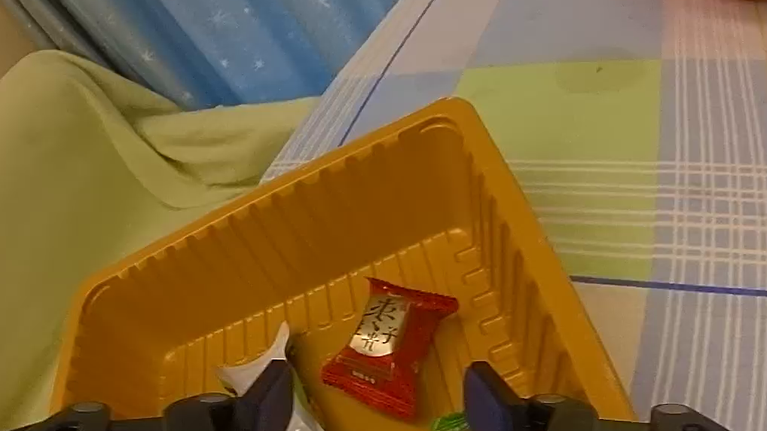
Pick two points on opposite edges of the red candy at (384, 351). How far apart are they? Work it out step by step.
True size ≈ 5.8 cm
Edge pixels: (364, 403), (410, 289)
Size in pixels = √((410 - 364)² + (403 - 289)²) = 123 px
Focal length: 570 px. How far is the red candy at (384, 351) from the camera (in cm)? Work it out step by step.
Distance = focal length × true size / size in pixels = 570 × 5.8 / 123 = 26.9 cm
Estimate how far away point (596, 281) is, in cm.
25.8
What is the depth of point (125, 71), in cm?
113.3
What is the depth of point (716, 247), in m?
0.237
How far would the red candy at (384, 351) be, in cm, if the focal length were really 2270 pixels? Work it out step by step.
Distance = focal length × true size / size in pixels = 2270 × 5.8 / 123 = 107.0 cm
